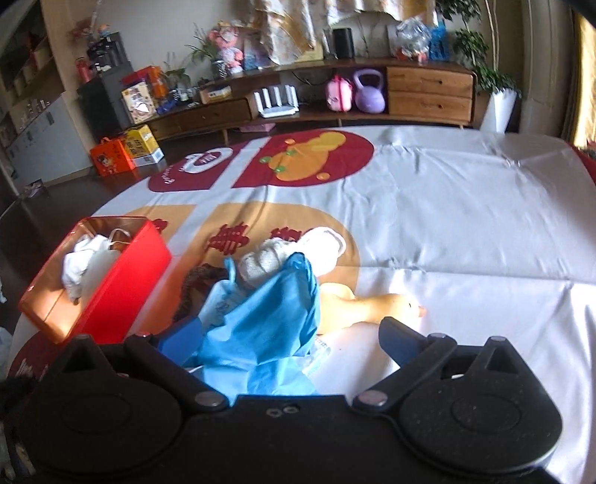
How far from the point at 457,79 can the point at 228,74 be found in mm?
1465

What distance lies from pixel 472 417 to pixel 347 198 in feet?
1.083

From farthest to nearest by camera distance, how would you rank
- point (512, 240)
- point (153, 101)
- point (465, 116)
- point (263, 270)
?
point (153, 101) → point (465, 116) → point (512, 240) → point (263, 270)

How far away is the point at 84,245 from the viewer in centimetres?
31.2

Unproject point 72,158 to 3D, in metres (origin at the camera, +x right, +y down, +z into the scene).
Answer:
(-2.442, -1.070, 2.228)

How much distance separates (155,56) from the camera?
1.657m

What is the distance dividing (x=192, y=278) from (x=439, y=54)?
1861 millimetres

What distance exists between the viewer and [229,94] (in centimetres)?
161.0

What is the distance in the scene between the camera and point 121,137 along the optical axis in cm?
178.1

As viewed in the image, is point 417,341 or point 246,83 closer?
point 417,341

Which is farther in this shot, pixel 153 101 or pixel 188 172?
pixel 153 101

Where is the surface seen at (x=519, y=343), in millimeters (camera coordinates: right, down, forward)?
(198, 78, 172)

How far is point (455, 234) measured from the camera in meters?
0.277

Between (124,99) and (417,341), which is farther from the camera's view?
(124,99)

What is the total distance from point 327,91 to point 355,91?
0.168m

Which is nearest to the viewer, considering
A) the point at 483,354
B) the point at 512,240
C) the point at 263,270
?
the point at 483,354

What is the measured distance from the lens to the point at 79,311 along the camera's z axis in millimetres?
298

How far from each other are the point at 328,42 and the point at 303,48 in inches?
6.56

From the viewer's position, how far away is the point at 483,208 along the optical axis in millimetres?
296

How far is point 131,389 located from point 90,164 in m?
3.160

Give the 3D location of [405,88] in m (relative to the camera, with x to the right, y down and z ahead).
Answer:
(0.625, -0.913, 1.243)

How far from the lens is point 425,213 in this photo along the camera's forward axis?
1.011 feet

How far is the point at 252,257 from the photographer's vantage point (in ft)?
0.783
